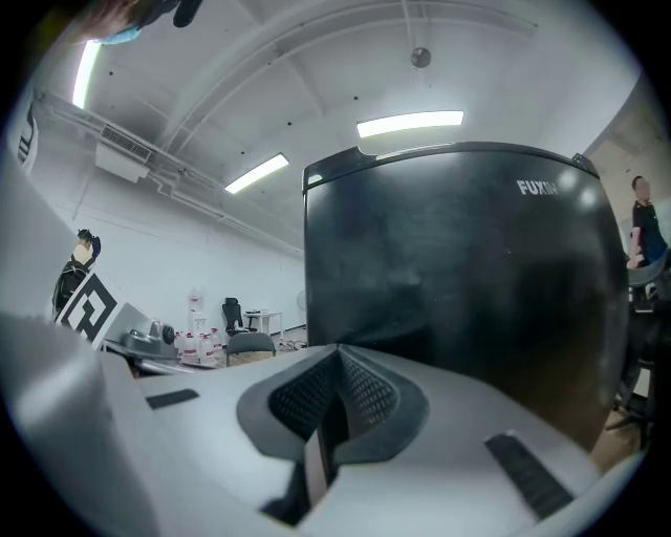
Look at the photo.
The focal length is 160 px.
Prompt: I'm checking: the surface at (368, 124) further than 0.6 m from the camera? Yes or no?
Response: yes

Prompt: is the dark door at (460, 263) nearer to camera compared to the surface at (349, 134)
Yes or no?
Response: yes

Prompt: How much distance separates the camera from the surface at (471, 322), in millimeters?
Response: 90 mm, roughly.

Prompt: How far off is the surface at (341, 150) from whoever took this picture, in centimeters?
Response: 257.9 cm from the camera.

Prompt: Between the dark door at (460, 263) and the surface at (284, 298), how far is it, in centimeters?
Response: 532.2 cm or so.

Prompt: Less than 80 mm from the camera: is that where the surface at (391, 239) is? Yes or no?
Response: no

